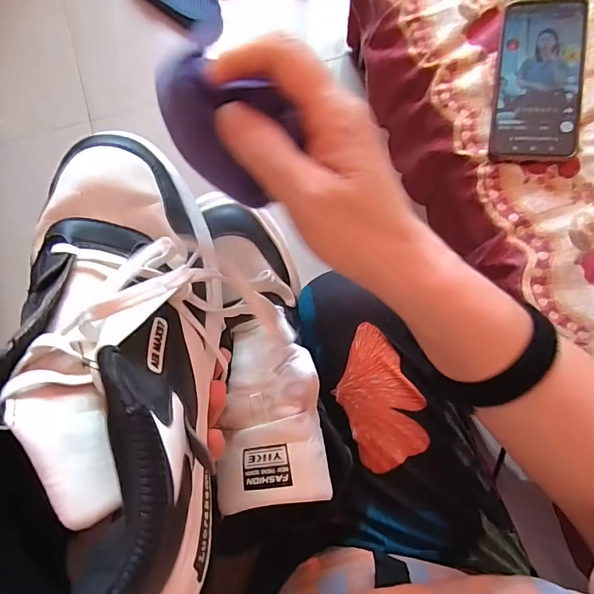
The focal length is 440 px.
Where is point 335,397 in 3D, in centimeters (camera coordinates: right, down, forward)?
(3.2, 8.7, 36.6)

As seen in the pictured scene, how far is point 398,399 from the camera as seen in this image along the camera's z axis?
35.0 cm

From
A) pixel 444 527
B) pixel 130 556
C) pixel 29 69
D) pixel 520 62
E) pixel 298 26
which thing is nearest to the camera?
pixel 130 556

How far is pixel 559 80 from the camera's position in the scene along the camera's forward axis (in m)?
0.449

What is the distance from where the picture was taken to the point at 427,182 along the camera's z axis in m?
0.521

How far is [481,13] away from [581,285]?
11.80 inches

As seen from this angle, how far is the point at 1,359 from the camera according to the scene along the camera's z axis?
18.8 cm

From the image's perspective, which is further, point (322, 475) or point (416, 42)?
point (416, 42)

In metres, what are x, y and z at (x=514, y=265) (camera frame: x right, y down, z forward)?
(0.208, -0.027, 0.433)

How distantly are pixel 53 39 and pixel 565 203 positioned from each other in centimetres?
115.6

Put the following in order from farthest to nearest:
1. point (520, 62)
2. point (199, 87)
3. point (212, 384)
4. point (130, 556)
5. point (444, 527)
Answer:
point (520, 62), point (444, 527), point (212, 384), point (199, 87), point (130, 556)

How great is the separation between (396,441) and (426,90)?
0.369 m

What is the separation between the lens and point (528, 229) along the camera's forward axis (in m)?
0.439

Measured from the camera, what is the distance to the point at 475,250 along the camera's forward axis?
0.472 meters

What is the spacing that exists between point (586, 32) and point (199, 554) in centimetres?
56.7

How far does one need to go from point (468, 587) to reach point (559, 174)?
0.382 meters

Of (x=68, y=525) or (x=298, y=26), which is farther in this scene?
(x=298, y=26)

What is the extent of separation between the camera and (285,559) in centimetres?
35.4

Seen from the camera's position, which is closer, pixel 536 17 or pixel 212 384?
pixel 212 384

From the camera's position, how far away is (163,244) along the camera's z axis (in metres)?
0.256

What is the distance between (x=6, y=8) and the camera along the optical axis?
1067mm

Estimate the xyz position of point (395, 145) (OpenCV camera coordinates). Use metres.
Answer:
(0.121, -0.183, 0.567)

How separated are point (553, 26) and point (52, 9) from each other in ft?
3.656
